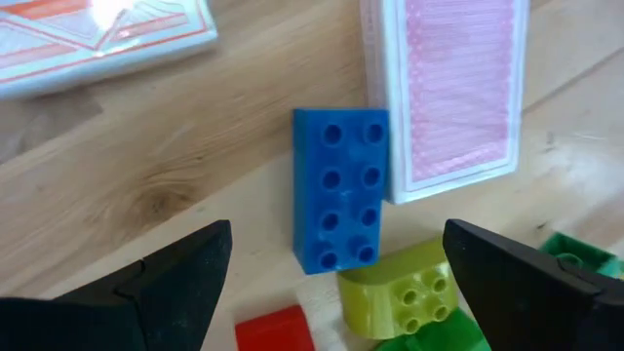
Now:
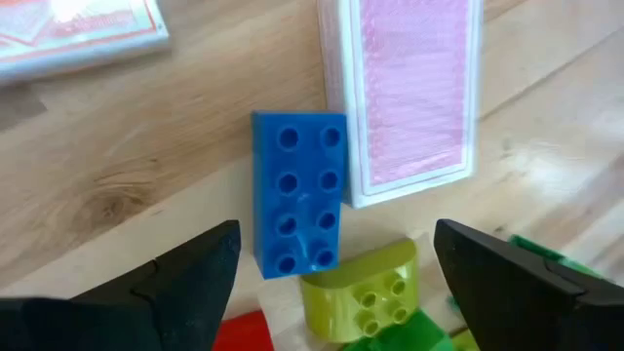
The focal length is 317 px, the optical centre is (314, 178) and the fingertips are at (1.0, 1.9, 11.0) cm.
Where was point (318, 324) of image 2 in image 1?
[355, 320]
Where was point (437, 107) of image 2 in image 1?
[479, 101]
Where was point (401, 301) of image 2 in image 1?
[441, 299]
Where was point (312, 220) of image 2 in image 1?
[354, 217]
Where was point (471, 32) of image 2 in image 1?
[518, 22]
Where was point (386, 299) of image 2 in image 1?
[426, 297]
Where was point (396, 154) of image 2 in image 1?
[438, 149]
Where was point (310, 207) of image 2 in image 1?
[352, 204]
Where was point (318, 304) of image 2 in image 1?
[356, 300]
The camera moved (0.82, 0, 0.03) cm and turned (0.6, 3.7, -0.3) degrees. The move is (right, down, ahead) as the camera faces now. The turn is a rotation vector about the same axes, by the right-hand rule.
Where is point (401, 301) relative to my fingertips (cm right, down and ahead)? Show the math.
Match in image 1: (441, 299)
Lens distortion: small
With the camera's turn undone = (441, 299) rotated by (-0.6, -3.7, 0.3) degrees = (418, 301)
Parallax in x = 418 − 401 = 17 px
Pixels from centre = 418 − 314 = 104 px
Depth = (focal length × move right − pixels from centre × move ahead) / parallax = (317 × 0.82 − 104 × 0.03) / 17 = (259.94 − 3.12) / 17 = 256.82 / 17 = 15.1 cm
Right of the camera = (x − centre x) × depth / focal length = (401 − 314) × 15.1 / 317 = 4.1 cm
Down from the camera = (y − centre y) × depth / focal length = (301 − 178) × 15.1 / 317 = 5.9 cm
From the fingertips = (right, down, depth) − fingertips = (4.1, 5.9, 15.1) − (1.0, 1.9, 11.0) = (3.1, 4.0, 4.1) cm
Is that point where the fingertips would close? no
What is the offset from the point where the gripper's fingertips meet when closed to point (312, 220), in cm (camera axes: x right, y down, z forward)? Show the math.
Match in image 1: (354, 217)
Lens distortion: small
With the camera's turn undone = (354, 217) rotated by (-0.6, -3.7, 0.3) degrees = (333, 220)
Parallax in x = 333 − 312 = 21 px
Pixels from centre = 333 − 314 = 19 px
Depth = (focal length × move right − pixels from centre × move ahead) / parallax = (317 × 0.82 − 19 × 0.03) / 21 = (259.94 − 0.57) / 21 = 259.37 / 21 = 12.4 cm
Right of the camera = (x − centre x) × depth / focal length = (312 − 314) × 12.4 / 317 = -0.1 cm
Down from the camera = (y − centre y) × depth / focal length = (220 − 178) × 12.4 / 317 = 1.6 cm
From the fingertips = (right, down, depth) − fingertips = (-0.1, 1.6, 12.4) − (1.0, 1.9, 11.0) = (-1.1, -0.3, 1.4) cm
Is that point where the fingertips would close? maybe
